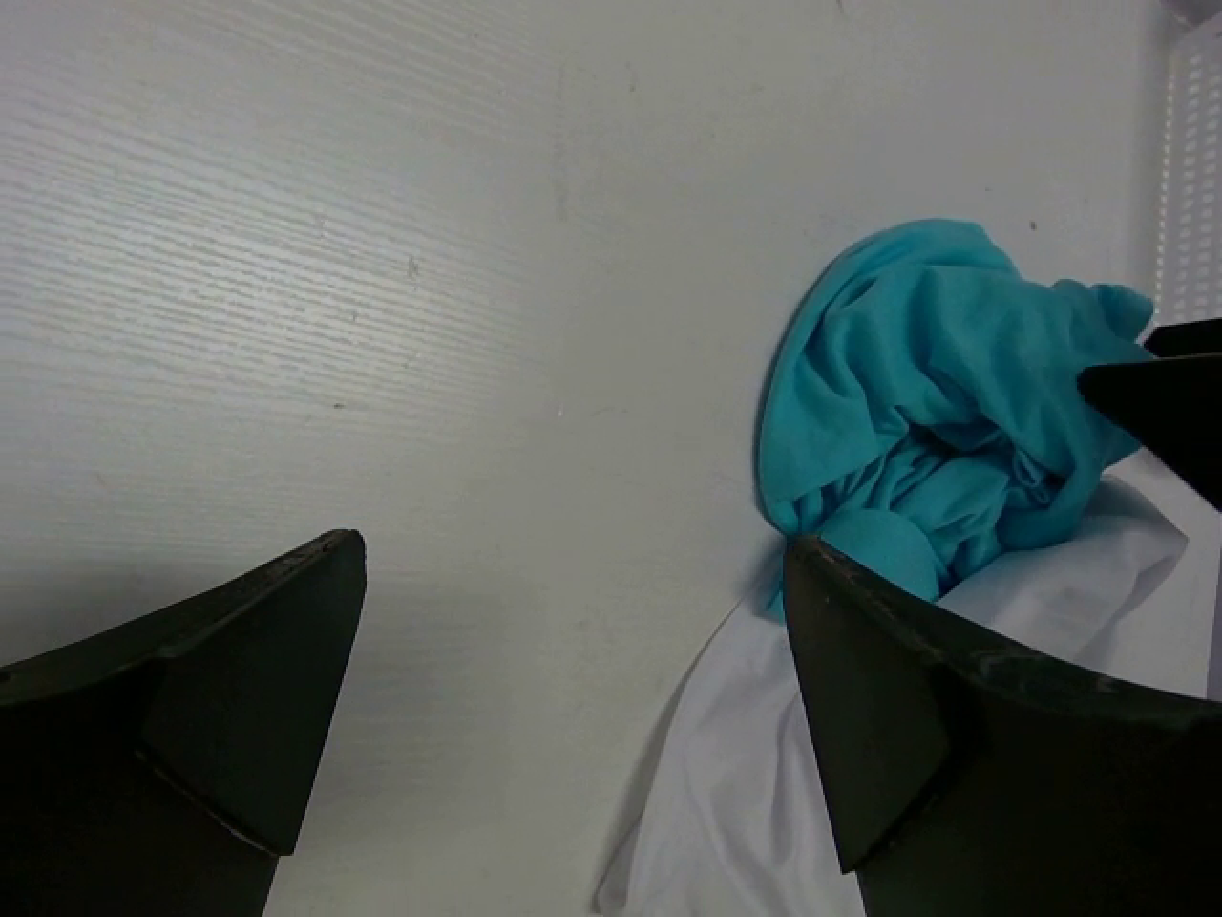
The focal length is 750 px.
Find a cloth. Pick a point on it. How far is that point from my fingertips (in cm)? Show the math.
Where the fingertips would meet: at (569, 550), depth ≈ 14.9 cm
Cloth: at (930, 438), depth ≈ 35.4 cm
Forward = object depth − fingertip depth = 35.4 − 14.9 = 20.5 cm
Right of the fingertips ≈ 16.4 cm
Down from the fingertips ≈ -3.0 cm
Distance = √(forward² + right² + down²) = √(20.5² + 16.4² + (-3.0)²) = 26.4 cm
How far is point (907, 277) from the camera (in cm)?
34.0
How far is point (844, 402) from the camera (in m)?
0.33
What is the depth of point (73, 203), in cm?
19.6
